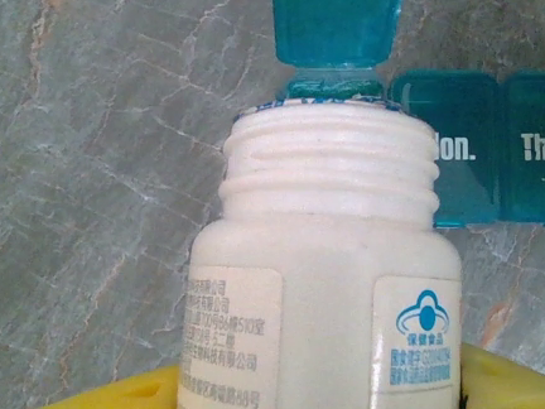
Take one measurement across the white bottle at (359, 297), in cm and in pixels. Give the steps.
True span ≈ 4.0 cm
Opposite edges: (186, 297), (461, 297)
Span in the image = 461 − 186 = 275 px
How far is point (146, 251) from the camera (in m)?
0.146
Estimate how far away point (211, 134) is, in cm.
14.9
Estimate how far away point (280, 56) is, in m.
0.122
